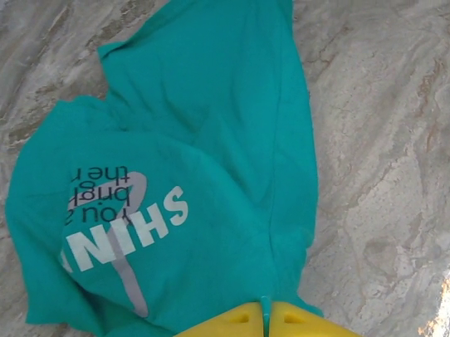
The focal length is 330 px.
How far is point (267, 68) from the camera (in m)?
0.329
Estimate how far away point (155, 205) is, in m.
0.295
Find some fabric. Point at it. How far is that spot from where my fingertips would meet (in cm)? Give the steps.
Where the fingertips would meet: pixel (264, 322), depth ≈ 9.3 cm
Fabric: pixel (162, 201), depth ≈ 29.5 cm
Ahead = object depth − fingertip depth = 29.5 − 9.3 = 20.2 cm
Right of the fingertips ≈ -9.0 cm
Down from the fingertips ≈ -3.4 cm
Total distance = √(ahead² + right² + down²) = √(20.2² + (-9.0)² + (-3.4)²) = 22.4 cm
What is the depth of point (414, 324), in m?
0.268
